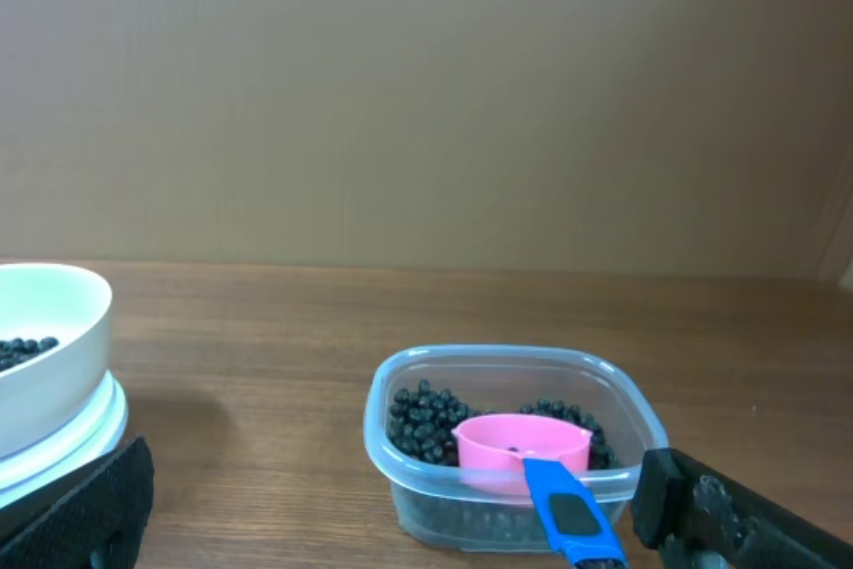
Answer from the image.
the pink scoop at (525, 432) L/R:
right
depth reading for the pink scoop at (525, 432) (centimetres):
31.8
